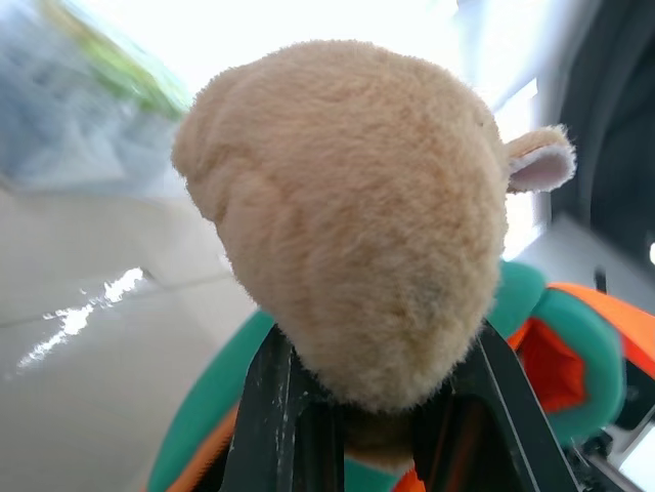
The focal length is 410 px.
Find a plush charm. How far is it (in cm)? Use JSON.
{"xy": [348, 215], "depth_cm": 5.6}
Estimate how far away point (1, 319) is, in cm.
26.1
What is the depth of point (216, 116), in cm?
6.9
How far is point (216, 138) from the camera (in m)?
0.068
